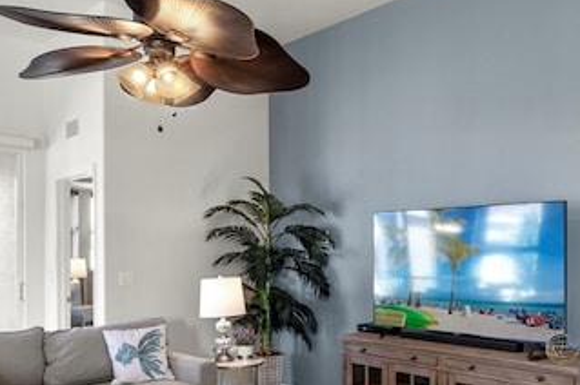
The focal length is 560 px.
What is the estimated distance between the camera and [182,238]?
17.1ft

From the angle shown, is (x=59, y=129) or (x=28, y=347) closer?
(x=28, y=347)

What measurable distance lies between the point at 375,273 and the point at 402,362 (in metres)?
0.78

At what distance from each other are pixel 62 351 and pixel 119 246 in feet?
3.98

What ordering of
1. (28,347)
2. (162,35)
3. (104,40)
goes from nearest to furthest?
(162,35), (28,347), (104,40)

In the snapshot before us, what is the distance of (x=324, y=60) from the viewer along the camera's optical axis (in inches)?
203

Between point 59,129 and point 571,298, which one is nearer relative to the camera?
point 571,298

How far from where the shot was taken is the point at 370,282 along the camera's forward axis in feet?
14.9

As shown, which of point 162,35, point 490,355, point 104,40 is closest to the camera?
point 162,35

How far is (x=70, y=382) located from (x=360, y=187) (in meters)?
2.58

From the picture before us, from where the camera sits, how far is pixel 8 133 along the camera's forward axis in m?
5.62

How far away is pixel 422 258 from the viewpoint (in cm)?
368

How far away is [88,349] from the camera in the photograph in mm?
3828

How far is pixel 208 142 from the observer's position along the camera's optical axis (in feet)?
17.8

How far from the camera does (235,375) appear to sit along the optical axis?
17.2 ft

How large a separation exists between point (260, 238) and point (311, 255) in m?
0.67

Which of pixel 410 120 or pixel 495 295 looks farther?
pixel 410 120

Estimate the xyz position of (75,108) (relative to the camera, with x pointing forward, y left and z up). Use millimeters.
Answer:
(5383, 1875, 725)

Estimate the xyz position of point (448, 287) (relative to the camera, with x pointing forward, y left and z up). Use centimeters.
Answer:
(349, -104, -63)

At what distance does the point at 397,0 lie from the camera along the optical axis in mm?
4503

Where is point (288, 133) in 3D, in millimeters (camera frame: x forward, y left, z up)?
(5562, -11, 558)

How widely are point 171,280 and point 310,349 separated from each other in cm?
140

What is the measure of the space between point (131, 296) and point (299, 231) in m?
1.53
